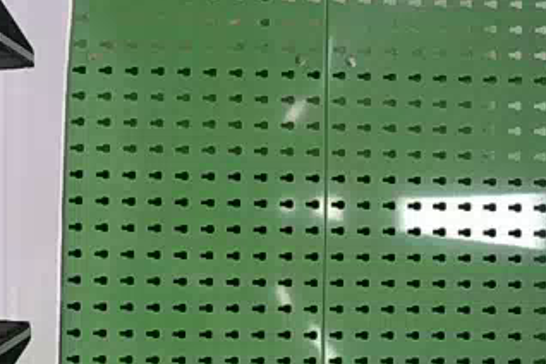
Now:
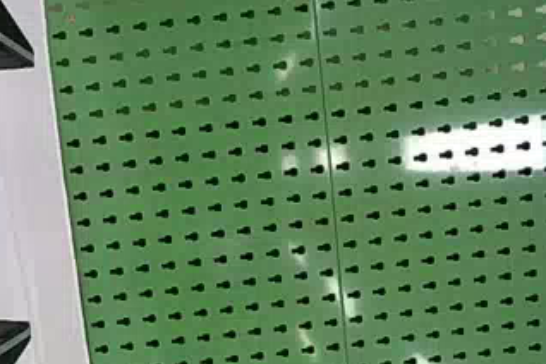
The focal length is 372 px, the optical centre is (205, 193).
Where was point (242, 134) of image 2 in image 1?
[243, 185]
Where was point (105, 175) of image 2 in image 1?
[103, 210]
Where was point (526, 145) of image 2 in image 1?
[517, 232]
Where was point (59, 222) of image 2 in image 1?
[50, 249]
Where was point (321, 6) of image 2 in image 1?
[333, 75]
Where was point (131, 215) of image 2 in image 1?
[122, 253]
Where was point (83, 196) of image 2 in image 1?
[78, 227]
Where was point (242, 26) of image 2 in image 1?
[256, 84]
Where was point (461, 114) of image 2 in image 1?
[456, 193]
